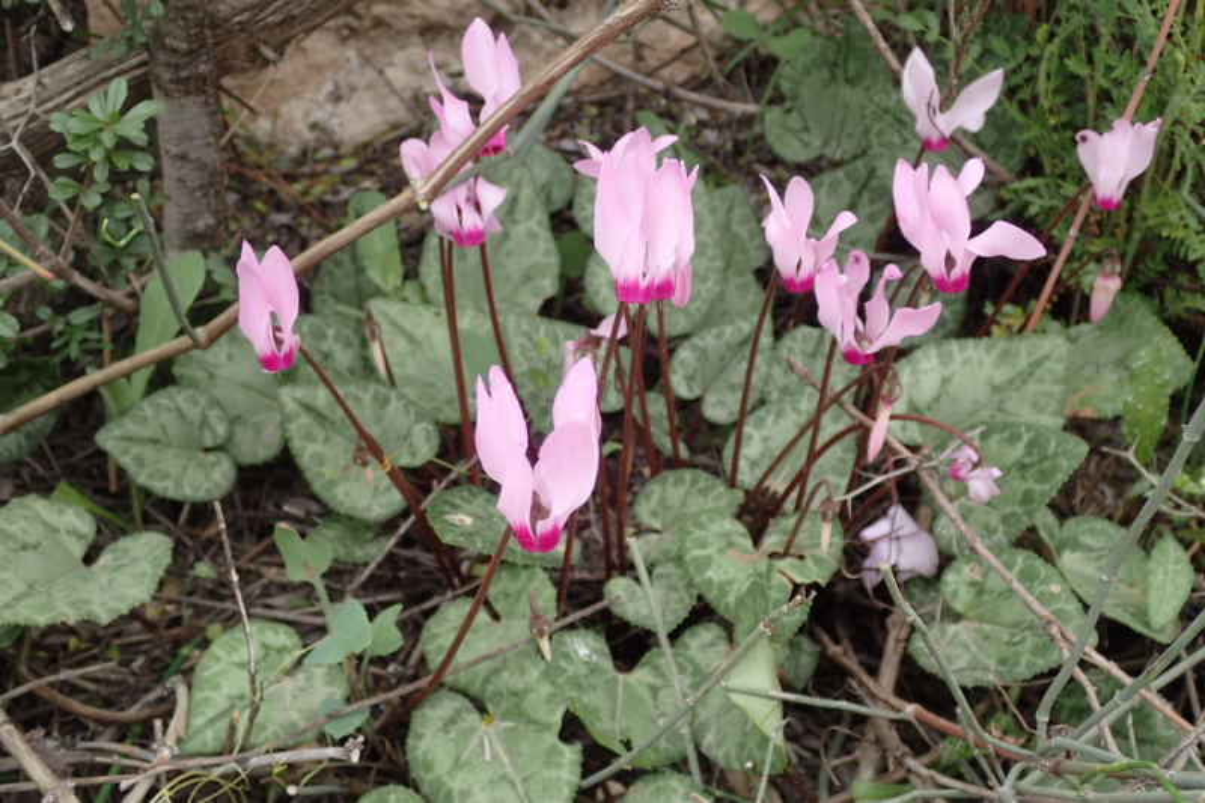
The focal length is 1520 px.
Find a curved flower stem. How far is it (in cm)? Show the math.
Position in the image: (627, 440)
Edges: (621, 573), (642, 305)
Size in the image = sqrt((642 - 621)^2 + (573 - 305)^2) = 269 px
Actual size: about 7.1 cm
Distance = focal length * actual size / size in the image = 1520 * 7.1 / 269 = 40.1 cm
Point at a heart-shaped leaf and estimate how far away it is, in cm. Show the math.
Position in the image: (273, 696)
Edges: (189, 713), (339, 666)
Size in the image = sqrt((339 - 189)^2 + (713 - 666)^2) = 157 px
Actual size: about 4.1 cm
Distance = focal length * actual size / size in the image = 1520 * 4.1 / 157 = 39.7 cm
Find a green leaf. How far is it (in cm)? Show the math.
Position in the image: (991, 619)
Edges: (913, 633), (1082, 609)
Size in the image = sqrt((1082 - 913)^2 + (633 - 609)^2) = 171 px
Actual size: about 4.6 cm
Distance = focal length * actual size / size in the image = 1520 * 4.6 / 171 = 40.9 cm
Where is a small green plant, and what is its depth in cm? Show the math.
Position in the image: (101, 142)
Edges: (64, 199), (128, 85)
Size in the image = sqrt((128 - 64)^2 + (199 - 85)^2) = 131 px
Actual size: about 3.6 cm
Distance = focal length * actual size / size in the image = 1520 * 3.6 / 131 = 41.8 cm
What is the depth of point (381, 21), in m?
0.551
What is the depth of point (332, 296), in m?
0.503
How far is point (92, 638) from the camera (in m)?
0.441
